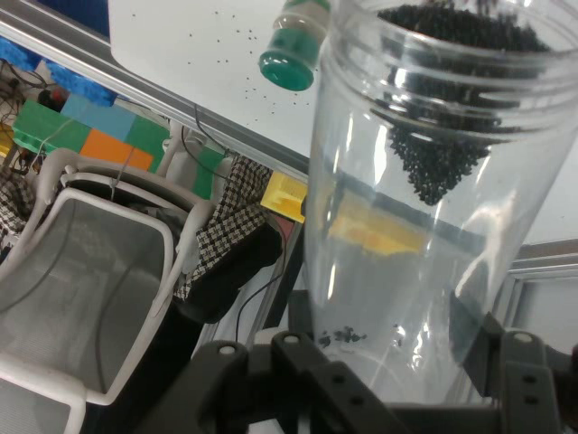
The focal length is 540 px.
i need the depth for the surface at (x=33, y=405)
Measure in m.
1.20

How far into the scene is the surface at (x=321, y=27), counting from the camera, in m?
0.35

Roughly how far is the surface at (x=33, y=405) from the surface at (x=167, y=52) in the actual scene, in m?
0.93

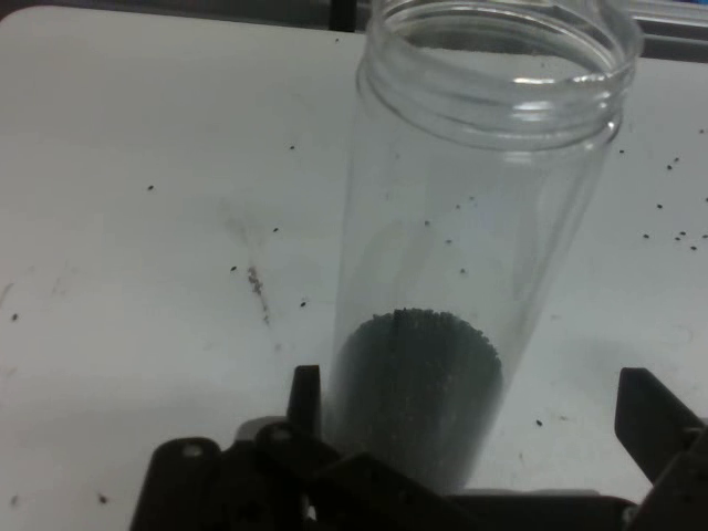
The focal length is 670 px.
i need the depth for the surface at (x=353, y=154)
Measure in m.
0.41

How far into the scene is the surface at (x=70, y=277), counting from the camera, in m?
0.32

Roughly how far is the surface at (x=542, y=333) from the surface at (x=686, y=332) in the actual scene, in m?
0.07

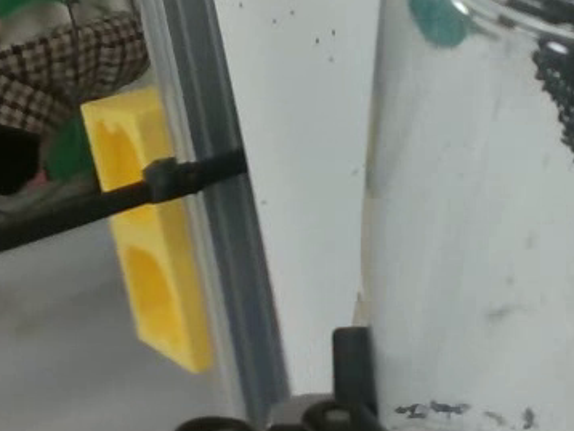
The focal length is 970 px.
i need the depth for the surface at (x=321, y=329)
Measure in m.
0.76

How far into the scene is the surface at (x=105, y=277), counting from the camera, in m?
2.01

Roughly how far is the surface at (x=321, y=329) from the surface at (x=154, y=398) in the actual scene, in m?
0.78

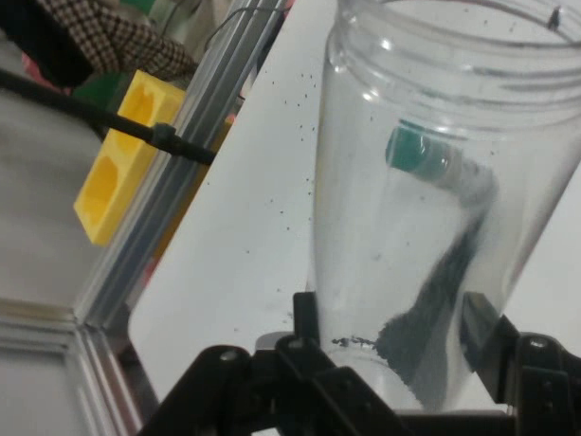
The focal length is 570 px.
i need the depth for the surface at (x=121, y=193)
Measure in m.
1.00

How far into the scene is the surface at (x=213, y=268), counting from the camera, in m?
0.70

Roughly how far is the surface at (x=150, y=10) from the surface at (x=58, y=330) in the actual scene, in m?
1.76

